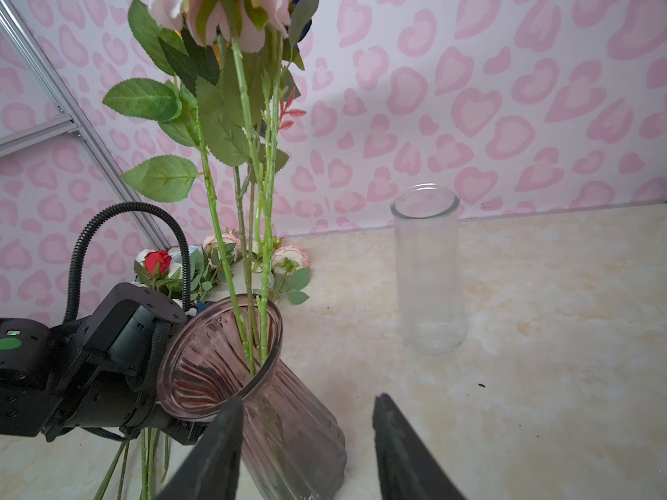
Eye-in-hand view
Input: depth from camera for the spot at (549,52)
(a) 12.8 centimetres
(b) 6.8 centimetres
(c) 44.7 centimetres
(d) 23.9 centimetres
Output: (c) 44.7 centimetres
Input: So how far away from us is the spot at (60,116) in this picture?
(a) 40.1 centimetres
(b) 63.0 centimetres
(c) 25.6 centimetres
(d) 98.9 centimetres
Output: (b) 63.0 centimetres
Input: depth of the spot at (233,456)
(a) 0.9 centimetres
(b) 7.9 centimetres
(c) 3.9 centimetres
(d) 1.9 centimetres
Output: (b) 7.9 centimetres
Input: Distance from the spot at (64,190) to the spot at (60,116)?
(a) 9.9 centimetres
(b) 5.7 centimetres
(c) 17.0 centimetres
Output: (c) 17.0 centimetres
